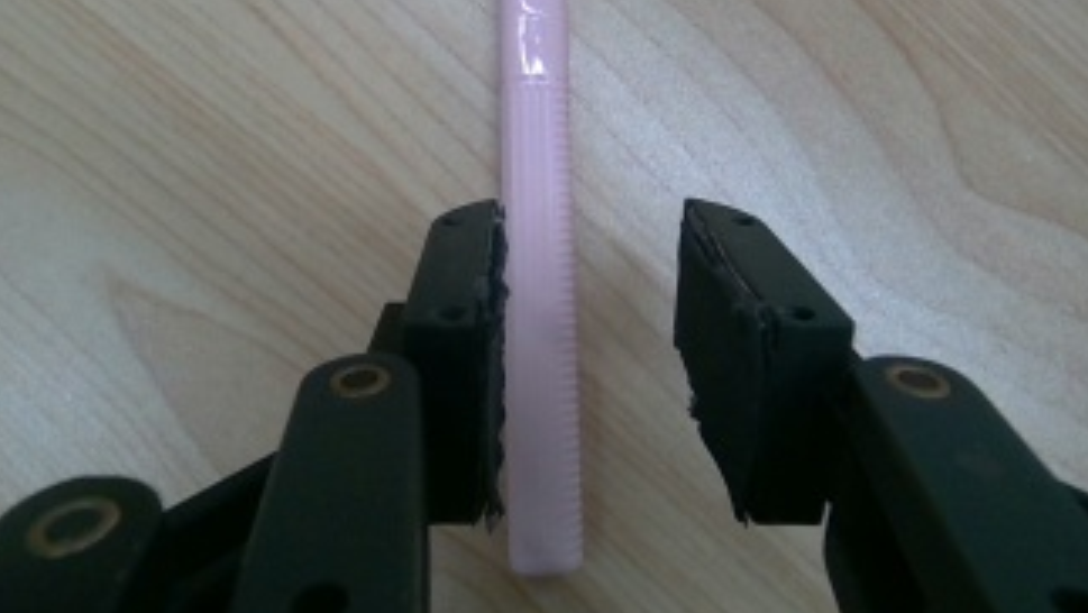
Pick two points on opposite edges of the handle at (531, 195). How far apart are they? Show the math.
Actual size: about 1.3 cm
Endpoints: (500, 196), (570, 194)
Size in pixels = sqrt((570 - 500)^2 + (196 - 194)^2) = 70 px
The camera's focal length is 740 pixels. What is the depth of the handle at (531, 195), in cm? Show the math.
Distance = focal length * actual size / size in pixels = 740 * 1.3 / 70 = 13.7 cm
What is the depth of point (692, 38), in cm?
13.8
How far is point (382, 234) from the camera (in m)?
0.137
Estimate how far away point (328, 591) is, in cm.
4.8
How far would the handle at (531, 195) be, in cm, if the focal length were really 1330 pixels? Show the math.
Distance = focal length * actual size / size in pixels = 1330 * 1.3 / 70 = 24.7 cm
